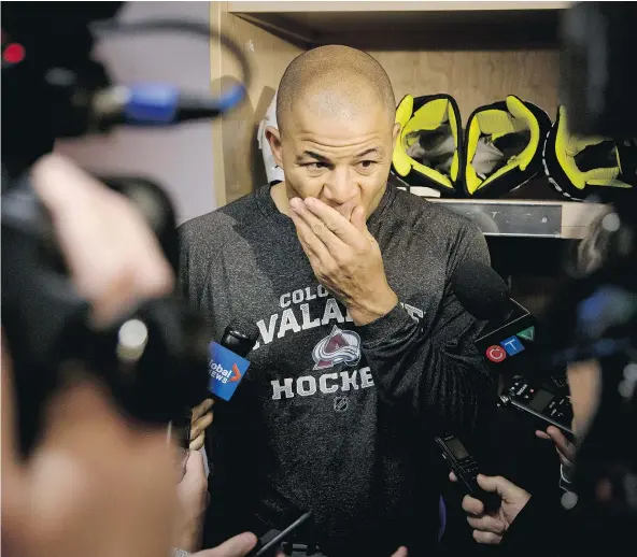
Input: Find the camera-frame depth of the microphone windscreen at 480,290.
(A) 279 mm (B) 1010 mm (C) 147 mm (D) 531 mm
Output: B
